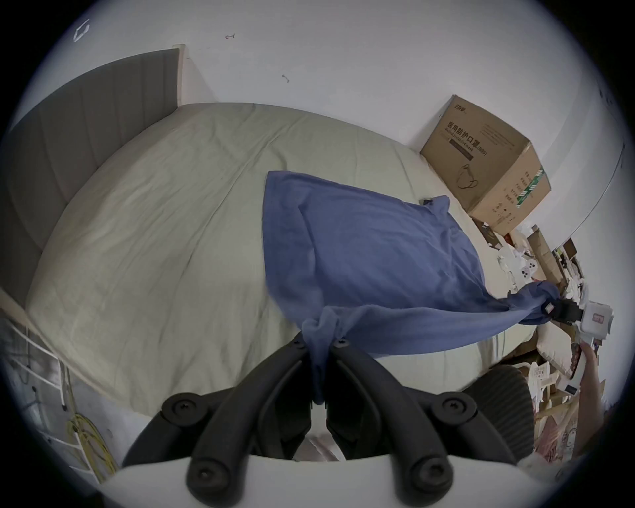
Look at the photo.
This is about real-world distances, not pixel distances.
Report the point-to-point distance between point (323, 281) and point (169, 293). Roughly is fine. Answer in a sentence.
It's about 232 millimeters.
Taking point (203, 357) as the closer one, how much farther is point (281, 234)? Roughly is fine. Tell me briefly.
Around 133 millimeters deeper.
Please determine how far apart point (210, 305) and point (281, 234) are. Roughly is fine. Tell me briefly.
Around 162 millimeters, point to point.
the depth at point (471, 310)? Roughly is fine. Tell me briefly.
327 millimeters or so.
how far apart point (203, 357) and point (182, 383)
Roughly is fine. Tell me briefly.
Close to 47 millimeters.
